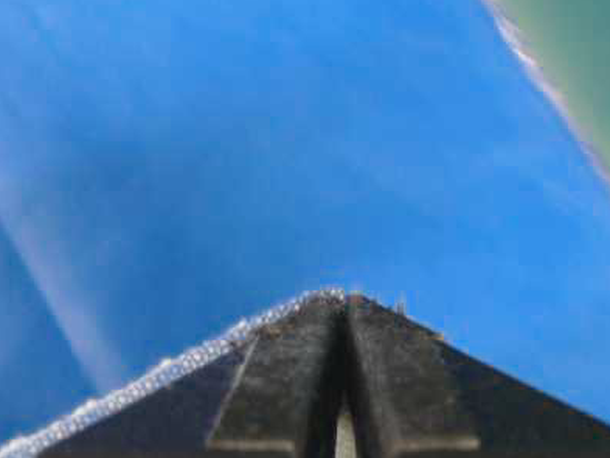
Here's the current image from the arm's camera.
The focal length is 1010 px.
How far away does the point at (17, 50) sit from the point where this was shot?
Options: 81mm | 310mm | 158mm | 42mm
310mm

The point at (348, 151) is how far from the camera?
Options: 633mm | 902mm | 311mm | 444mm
311mm

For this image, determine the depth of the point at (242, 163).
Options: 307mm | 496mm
307mm

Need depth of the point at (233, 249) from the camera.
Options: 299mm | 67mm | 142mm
299mm

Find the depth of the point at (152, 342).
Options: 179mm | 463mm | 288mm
288mm

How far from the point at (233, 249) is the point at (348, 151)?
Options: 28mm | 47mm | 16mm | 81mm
47mm

